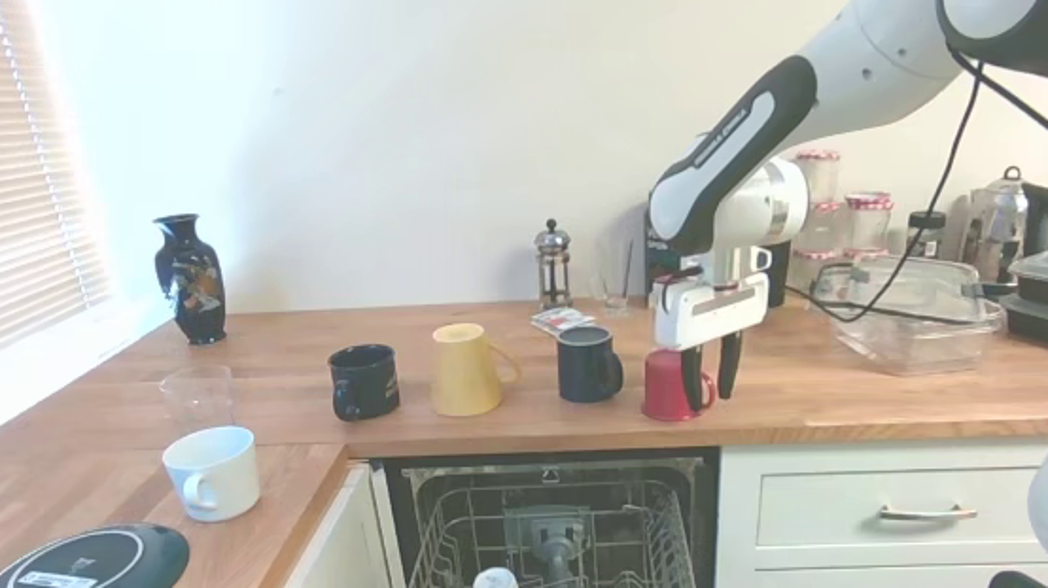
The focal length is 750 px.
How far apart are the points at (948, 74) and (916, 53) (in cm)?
3.9
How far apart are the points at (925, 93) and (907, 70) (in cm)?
3.6
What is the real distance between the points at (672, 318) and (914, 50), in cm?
39.5
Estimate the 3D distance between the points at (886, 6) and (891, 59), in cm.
4.0
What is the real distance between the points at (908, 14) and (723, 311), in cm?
44.0
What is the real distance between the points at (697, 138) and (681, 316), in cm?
21.1
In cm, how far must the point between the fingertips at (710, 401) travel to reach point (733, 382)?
4.2
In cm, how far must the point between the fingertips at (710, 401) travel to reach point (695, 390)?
4.9
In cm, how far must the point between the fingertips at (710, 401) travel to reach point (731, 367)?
5.4
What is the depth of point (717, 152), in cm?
73.2
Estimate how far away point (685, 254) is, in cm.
82.0
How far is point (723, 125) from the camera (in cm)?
72.2
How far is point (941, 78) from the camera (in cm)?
60.3
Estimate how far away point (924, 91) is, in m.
0.616
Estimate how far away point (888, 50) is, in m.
0.591
